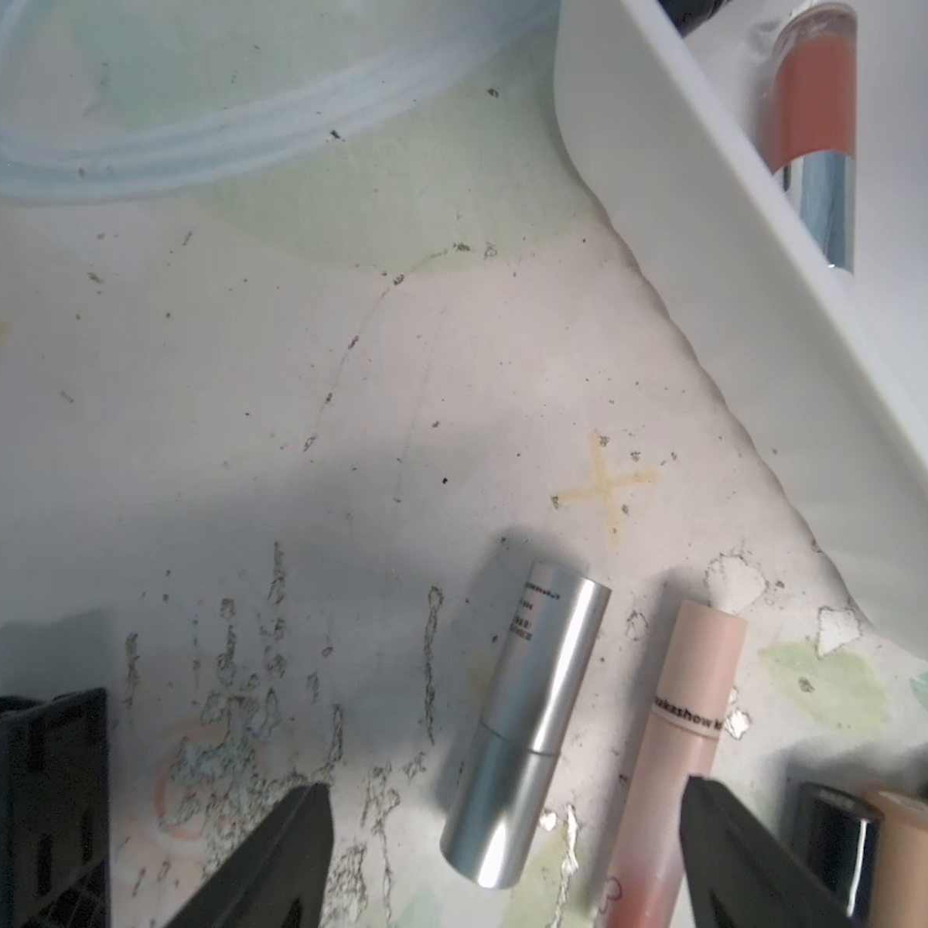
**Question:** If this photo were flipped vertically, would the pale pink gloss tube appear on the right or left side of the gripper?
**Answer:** Right

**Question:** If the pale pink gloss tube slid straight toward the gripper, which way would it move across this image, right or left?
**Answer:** Left

